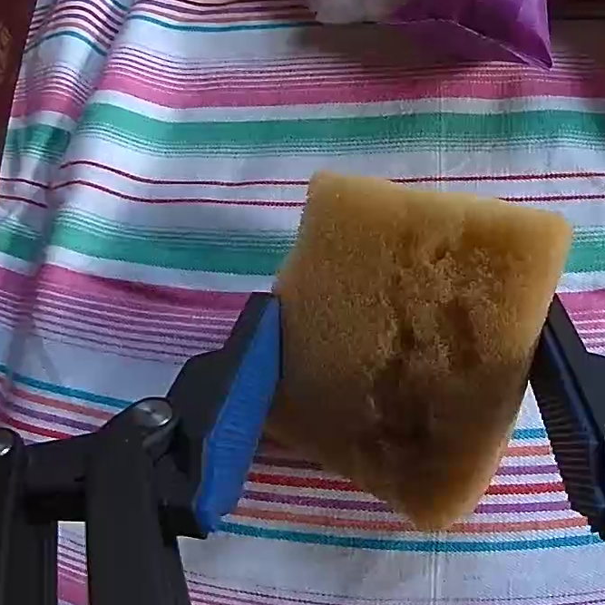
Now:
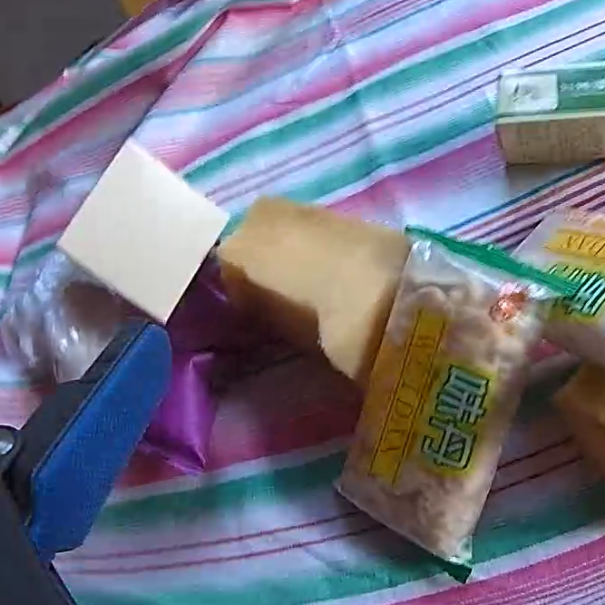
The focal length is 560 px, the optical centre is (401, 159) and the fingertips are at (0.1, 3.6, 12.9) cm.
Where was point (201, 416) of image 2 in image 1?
[546, 27]
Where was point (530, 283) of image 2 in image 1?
out of view
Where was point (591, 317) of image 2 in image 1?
out of view
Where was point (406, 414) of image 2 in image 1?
out of view
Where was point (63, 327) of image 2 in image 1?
out of view
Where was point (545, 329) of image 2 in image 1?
out of view
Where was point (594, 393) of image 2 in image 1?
out of view
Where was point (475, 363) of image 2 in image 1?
out of view
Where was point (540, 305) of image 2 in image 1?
out of view
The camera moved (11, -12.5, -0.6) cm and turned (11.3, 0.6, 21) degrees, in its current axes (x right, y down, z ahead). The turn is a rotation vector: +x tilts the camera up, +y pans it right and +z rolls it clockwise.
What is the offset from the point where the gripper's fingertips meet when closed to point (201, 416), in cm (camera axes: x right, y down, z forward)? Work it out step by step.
In image 1: (546, 27)
Lens distortion: too large to triangulate
Depth ≈ 19.5 cm
Right of the camera ≈ -7.9 cm
Down from the camera ≈ 10.2 cm
From the fingertips = (right, down, depth) - fingertips = (-7.9, 10.2, 19.5) - (0.1, 3.6, 12.9) = (-8.0, 6.6, 6.6) cm
Between the fingers? no
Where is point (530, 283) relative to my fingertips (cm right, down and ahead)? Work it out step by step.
In image 1: out of view, so can't triangulate
Depth ≈ 15.6 cm
Right of the camera ≈ 3.7 cm
Down from the camera ≈ 3.6 cm
From the fingertips = (right, down, depth) - fingertips = (3.7, 3.6, 15.6) - (0.1, 3.6, 12.9) = (3.6, 0.0, 2.7) cm
Between the fingers? no
